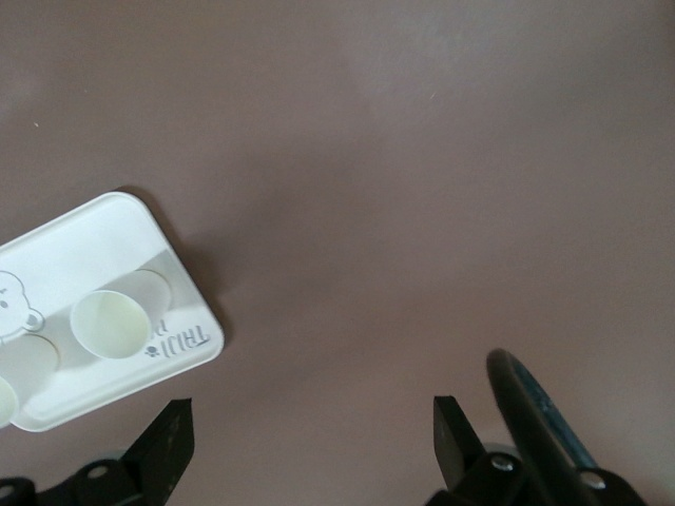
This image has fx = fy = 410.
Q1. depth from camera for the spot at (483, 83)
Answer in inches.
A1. 15.9 in

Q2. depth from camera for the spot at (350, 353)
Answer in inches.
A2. 19.5 in

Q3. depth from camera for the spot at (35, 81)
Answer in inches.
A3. 15.8 in

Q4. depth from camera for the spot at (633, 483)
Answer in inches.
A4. 22.1 in

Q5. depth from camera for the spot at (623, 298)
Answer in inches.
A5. 18.7 in

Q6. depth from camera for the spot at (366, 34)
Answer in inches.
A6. 15.3 in

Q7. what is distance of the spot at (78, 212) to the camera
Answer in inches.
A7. 17.0 in

